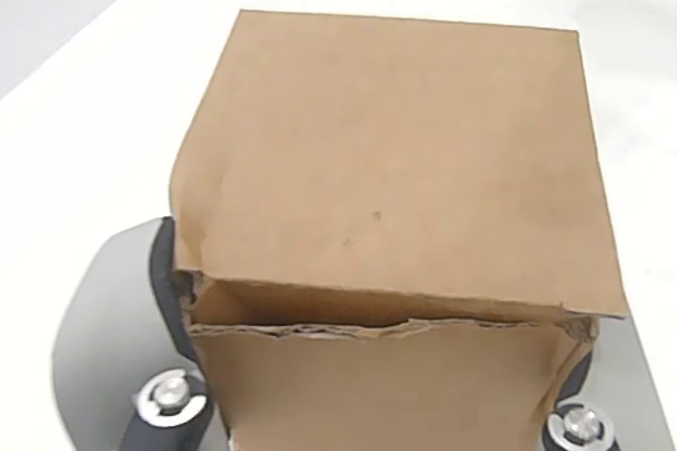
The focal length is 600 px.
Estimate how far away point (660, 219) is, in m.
0.310
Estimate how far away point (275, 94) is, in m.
0.123
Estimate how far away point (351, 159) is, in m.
0.112
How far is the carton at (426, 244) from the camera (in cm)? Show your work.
Real size ≈ 7.5 cm
Edge pixels: (175, 232), (617, 254)
Apparent size = √((617 - 175)² + (254 - 232)²) = 443 px
Distance from the camera = focal length · real size / apparent size = 600 · 7.5 / 443 = 10.2 cm
